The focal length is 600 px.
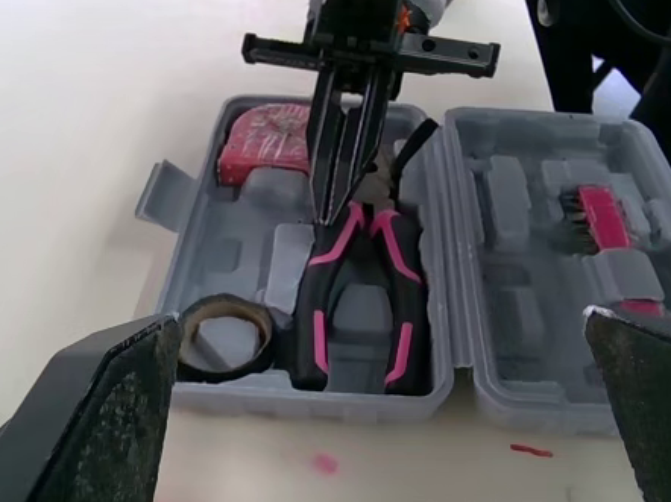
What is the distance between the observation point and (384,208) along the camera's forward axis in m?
0.29

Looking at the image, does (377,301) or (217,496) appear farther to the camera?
(377,301)

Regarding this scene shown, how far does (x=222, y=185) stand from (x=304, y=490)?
159mm

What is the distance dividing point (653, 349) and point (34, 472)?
77 millimetres

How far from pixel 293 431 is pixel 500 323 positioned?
96 millimetres

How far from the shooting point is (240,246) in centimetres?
27.1

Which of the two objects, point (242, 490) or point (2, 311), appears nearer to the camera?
point (242, 490)

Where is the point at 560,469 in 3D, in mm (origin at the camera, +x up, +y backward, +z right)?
(-77, -208, 80)

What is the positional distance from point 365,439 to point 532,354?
0.07 m

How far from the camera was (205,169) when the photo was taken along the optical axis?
0.29m

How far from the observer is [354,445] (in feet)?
0.70

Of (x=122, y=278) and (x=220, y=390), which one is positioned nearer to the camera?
(x=220, y=390)

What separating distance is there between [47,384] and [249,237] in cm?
20.8

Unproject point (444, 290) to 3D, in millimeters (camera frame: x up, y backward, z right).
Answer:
(-16, -243, 44)

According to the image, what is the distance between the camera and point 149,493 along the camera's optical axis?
8.2 centimetres

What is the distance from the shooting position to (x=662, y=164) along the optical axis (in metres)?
0.31

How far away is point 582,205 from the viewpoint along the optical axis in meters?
0.29

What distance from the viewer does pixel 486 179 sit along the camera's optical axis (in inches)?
11.89

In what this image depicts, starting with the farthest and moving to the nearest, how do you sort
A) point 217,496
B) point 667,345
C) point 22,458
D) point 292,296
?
point 292,296
point 217,496
point 667,345
point 22,458

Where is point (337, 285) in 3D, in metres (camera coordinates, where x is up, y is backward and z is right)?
(-0.015, -0.257, 0.001)

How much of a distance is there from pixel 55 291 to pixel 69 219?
4.7cm

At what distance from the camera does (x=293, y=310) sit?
24.1 centimetres

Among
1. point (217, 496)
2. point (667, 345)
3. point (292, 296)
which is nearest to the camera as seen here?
point (667, 345)
